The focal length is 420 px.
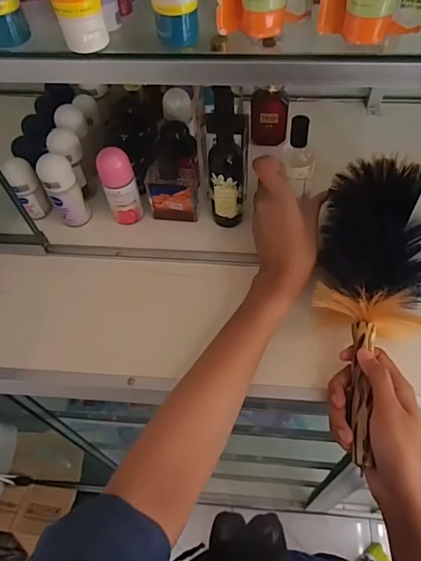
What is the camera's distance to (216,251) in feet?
1.822

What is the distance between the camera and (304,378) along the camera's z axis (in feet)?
1.382

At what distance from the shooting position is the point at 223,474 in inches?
41.27

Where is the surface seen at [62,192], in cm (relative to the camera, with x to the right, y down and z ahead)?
(-17.6, -10.6, 49.9)

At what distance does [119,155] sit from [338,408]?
0.354 meters

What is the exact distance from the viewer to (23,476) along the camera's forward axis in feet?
3.885

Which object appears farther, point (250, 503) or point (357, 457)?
point (250, 503)

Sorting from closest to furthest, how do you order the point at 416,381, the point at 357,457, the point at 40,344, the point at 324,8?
1. the point at 324,8
2. the point at 357,457
3. the point at 40,344
4. the point at 416,381

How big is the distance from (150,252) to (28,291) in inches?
6.04

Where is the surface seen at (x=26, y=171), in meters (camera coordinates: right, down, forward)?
(-0.223, -0.135, 0.510)

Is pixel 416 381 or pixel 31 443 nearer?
pixel 416 381

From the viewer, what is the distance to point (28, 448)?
1.191 meters

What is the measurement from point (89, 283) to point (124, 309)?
0.182 feet

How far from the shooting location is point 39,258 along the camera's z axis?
52.0 centimetres

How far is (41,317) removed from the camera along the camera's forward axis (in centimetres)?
52.7

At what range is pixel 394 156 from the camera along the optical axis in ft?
1.385

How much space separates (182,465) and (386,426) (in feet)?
0.544

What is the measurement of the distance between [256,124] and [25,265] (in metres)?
0.360

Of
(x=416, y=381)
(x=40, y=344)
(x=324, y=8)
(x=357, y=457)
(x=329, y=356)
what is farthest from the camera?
(x=416, y=381)

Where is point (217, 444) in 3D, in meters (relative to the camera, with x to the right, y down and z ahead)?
(0.006, 0.136, 0.369)

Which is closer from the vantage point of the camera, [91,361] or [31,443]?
[91,361]

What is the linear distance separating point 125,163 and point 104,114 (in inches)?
6.31

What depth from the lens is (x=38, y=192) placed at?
53.4cm
